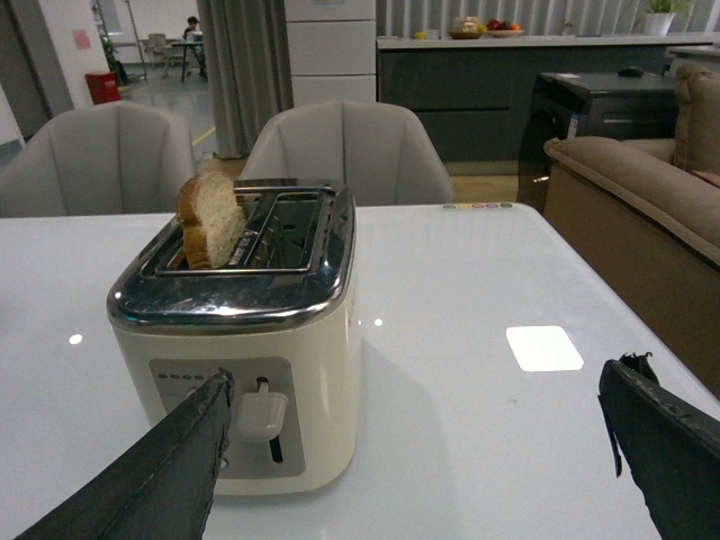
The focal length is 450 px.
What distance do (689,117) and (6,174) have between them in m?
2.08

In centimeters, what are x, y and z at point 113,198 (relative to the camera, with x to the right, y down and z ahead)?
(-59.9, -18.5, 106.8)

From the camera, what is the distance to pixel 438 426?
420 millimetres

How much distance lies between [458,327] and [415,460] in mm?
201

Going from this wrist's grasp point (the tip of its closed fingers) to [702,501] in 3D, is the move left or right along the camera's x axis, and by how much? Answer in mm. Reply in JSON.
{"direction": "right", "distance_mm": 48}

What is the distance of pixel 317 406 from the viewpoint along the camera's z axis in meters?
0.29

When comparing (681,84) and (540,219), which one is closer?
(540,219)

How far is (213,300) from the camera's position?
0.26 metres

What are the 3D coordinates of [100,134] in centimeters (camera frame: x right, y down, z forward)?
(-60.5, -32.7, 102.7)

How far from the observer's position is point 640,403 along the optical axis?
0.280ft

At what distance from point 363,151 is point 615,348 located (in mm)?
708

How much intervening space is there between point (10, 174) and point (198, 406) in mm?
1208

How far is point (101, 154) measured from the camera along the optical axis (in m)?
1.04

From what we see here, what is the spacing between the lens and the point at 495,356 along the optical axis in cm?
50.5

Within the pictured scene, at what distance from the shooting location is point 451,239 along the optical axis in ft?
2.48

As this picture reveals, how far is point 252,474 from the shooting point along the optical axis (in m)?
0.32

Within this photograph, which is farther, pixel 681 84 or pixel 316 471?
pixel 681 84

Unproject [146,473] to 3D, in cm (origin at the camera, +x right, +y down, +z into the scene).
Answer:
(-3.4, 3.1, 6.9)

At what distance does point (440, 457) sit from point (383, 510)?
0.07 metres

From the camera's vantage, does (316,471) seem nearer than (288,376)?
No

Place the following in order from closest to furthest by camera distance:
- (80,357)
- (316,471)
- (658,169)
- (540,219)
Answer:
(316,471) → (80,357) → (540,219) → (658,169)

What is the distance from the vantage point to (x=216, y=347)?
258 millimetres

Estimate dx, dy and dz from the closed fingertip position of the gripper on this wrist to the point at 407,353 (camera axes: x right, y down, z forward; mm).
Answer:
(44, 67, 409)

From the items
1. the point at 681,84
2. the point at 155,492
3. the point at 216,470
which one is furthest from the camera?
the point at 681,84

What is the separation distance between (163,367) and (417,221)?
616 millimetres

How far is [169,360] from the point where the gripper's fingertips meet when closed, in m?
0.21

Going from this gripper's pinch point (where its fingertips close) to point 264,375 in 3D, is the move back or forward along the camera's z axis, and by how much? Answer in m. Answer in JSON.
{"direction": "forward", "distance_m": 0.168}
